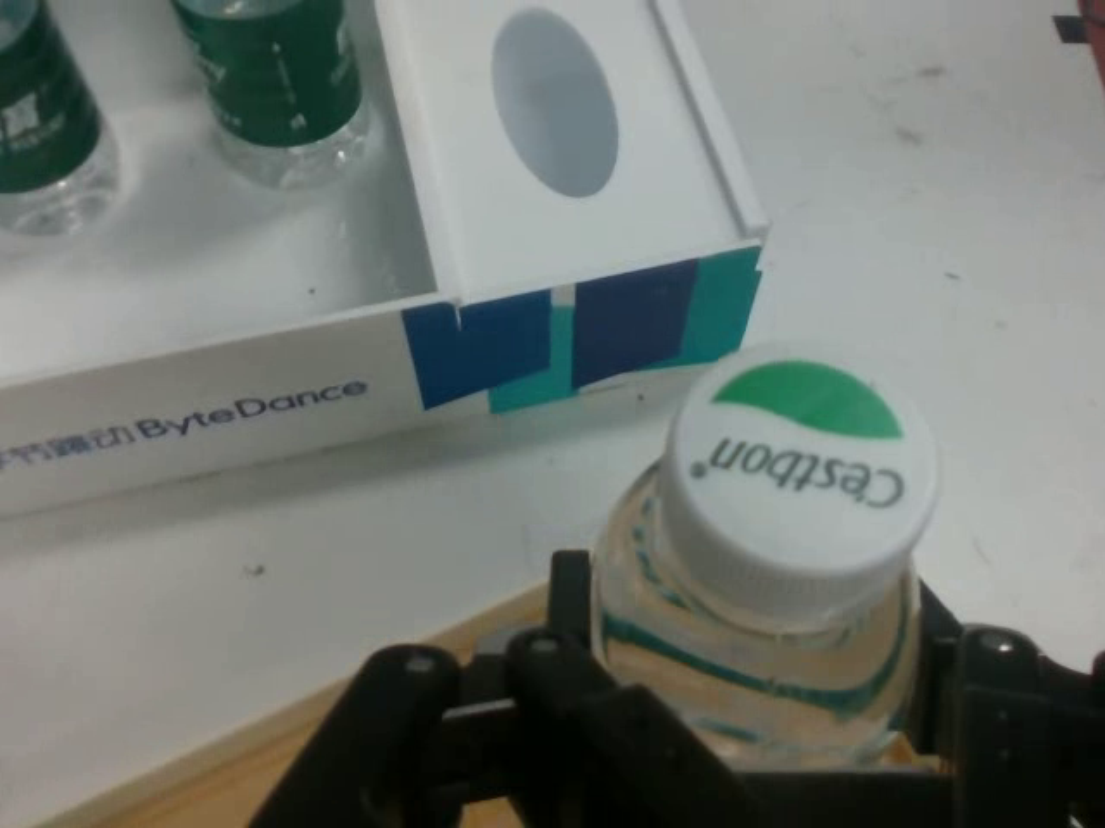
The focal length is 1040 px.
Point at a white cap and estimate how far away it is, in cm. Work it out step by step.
Location: (800, 473)
Edge pixels: (737, 617), (849, 359)
Size in the image = √((849 − 737)² + (617 − 359)²) = 281 px
Real size ≈ 3.8 cm
Distance from the camera = focal length × real size / size in the image = 1040 × 3.8 / 281 = 14.1 cm
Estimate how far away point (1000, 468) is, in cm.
38.4
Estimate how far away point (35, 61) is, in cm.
36.5
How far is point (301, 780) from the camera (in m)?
0.104
